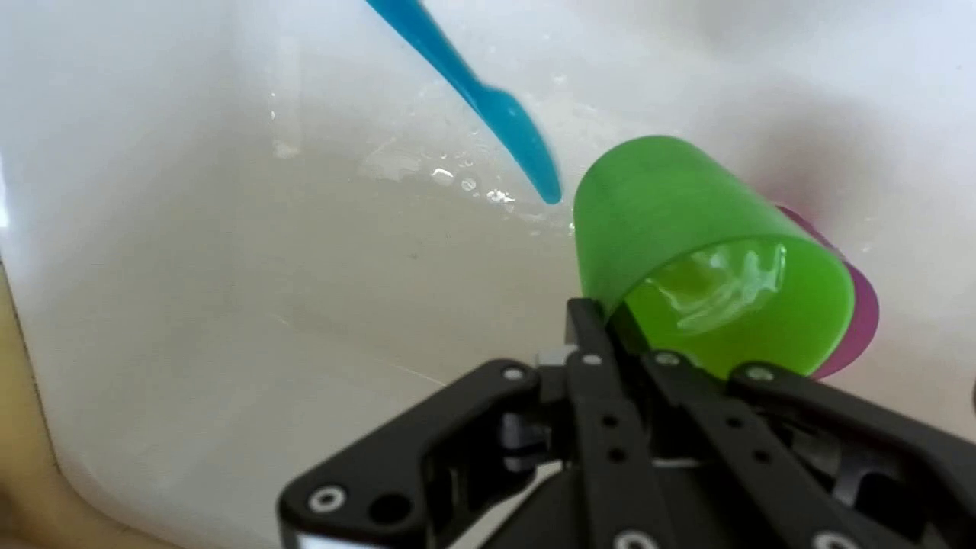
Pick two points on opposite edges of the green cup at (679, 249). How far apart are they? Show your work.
Real size ≈ 9.9 cm
Edge pixels: (582, 178), (828, 359)
Apparent size = √((828 − 582)² + (359 − 178)²) = 305 px
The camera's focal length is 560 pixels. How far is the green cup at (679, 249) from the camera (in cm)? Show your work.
Depth = focal length × real size ÷ apparent size = 560 × 9.9 ÷ 305 = 18.2 cm
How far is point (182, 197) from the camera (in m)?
0.339
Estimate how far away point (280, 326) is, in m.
0.439
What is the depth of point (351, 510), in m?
0.083
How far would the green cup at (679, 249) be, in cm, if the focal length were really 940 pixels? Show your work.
Depth = focal length × real size ÷ apparent size = 940 × 9.9 ÷ 305 = 30.5 cm
